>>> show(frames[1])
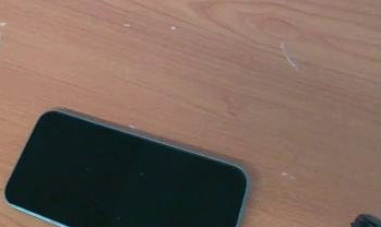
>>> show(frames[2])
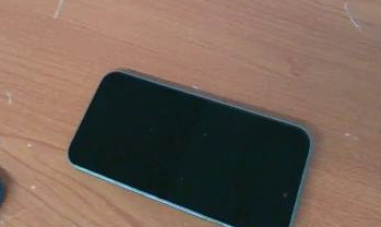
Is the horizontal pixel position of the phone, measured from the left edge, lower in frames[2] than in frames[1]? no
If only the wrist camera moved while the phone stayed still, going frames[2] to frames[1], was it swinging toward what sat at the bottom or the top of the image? the top
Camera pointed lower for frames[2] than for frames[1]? yes
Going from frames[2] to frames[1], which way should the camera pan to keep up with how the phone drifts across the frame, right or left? left
